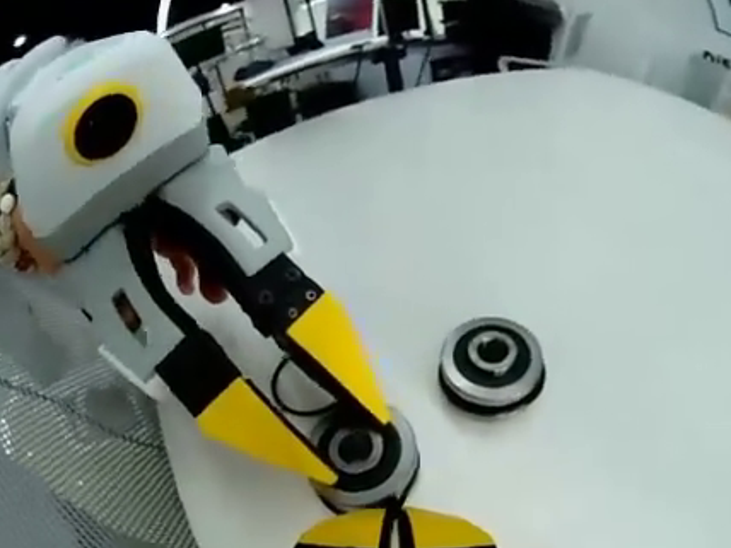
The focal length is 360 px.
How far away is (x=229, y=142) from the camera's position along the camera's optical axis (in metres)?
3.287

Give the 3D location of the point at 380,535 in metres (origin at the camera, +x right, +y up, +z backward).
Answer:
(0.002, -0.066, -0.074)

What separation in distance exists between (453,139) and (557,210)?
181 mm

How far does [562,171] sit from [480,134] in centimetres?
12.6

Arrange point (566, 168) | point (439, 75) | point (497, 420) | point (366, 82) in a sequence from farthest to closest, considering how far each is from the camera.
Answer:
point (366, 82), point (439, 75), point (566, 168), point (497, 420)

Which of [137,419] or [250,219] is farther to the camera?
[137,419]

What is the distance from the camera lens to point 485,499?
105mm

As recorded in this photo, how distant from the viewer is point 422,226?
0.245 meters

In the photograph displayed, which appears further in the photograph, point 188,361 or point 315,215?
point 315,215

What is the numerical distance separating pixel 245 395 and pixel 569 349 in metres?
0.139

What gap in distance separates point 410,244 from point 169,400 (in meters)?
0.175

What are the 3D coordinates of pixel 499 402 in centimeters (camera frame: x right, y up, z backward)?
(4.9, -4.6, -11.9)

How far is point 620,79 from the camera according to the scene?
2.337 feet

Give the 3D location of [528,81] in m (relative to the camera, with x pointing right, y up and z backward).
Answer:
(0.330, 0.430, -0.638)

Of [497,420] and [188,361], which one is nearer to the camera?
[188,361]

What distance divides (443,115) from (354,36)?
0.327 metres

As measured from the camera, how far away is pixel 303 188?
1.117 feet

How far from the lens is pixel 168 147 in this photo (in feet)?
0.367

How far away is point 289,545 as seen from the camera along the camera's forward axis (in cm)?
10.6

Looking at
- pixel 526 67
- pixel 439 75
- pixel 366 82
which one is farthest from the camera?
pixel 366 82

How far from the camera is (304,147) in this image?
450 mm

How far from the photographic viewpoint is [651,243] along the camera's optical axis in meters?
0.189

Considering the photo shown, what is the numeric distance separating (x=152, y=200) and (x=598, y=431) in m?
0.201
